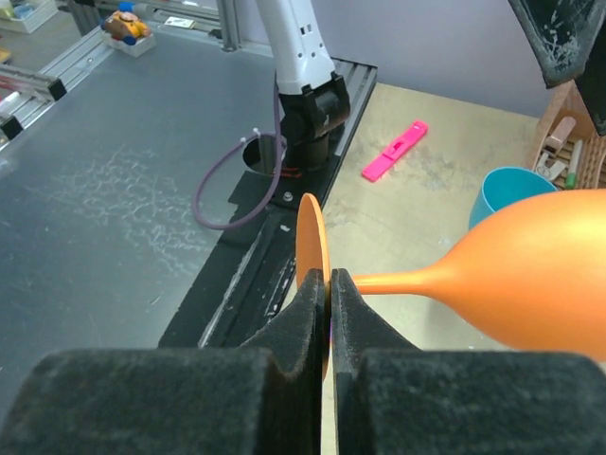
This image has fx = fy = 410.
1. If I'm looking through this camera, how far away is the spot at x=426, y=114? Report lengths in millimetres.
The camera is 734 mm from the spot at x=426, y=114.
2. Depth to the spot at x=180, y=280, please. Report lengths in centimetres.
That's 52.5 cm.
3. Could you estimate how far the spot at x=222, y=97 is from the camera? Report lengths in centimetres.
75.1 cm or so.
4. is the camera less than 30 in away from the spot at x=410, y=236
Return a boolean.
True
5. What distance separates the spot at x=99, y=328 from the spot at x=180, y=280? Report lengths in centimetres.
Estimated: 10.3 cm.
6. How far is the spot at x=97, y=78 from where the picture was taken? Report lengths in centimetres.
That's 78.8 cm.
